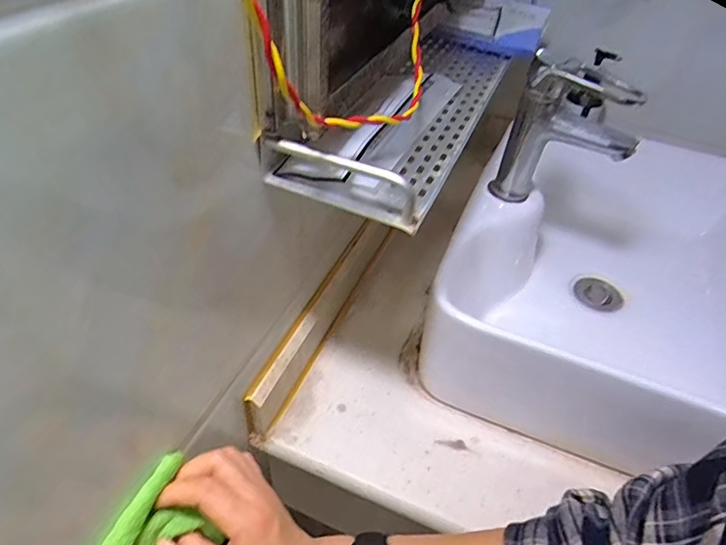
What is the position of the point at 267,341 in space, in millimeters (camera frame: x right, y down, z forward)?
(-91, 66, 477)

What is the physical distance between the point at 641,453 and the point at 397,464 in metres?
0.22

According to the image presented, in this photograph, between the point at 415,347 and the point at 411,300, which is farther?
the point at 411,300

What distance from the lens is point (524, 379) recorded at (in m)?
0.46

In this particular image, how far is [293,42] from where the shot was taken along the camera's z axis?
0.29 m

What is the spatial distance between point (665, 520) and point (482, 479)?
0.23m

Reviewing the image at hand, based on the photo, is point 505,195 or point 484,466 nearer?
point 484,466

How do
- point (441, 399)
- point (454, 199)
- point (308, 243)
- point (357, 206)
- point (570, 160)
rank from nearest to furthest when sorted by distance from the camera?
point (357, 206)
point (308, 243)
point (441, 399)
point (570, 160)
point (454, 199)

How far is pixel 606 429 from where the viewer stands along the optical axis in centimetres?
44.8

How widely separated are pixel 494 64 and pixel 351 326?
0.38 meters

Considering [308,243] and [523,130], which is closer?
[308,243]

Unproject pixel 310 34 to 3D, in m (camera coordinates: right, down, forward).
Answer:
(-0.030, -0.137, 0.287)

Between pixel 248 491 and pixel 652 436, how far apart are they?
0.34m

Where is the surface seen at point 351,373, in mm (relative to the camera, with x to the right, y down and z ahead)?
(-12, 112, 553)

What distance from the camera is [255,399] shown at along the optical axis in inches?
18.28

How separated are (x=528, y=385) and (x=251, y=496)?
261 mm

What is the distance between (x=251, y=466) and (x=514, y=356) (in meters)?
0.24

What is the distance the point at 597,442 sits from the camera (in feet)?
1.53

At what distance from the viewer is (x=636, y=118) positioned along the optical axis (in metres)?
0.71

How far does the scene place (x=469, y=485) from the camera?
46.6 cm

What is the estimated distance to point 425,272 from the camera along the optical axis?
27.38 inches

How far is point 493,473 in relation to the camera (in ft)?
1.56

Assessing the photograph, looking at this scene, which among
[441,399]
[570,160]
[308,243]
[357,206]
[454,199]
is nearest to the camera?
[357,206]
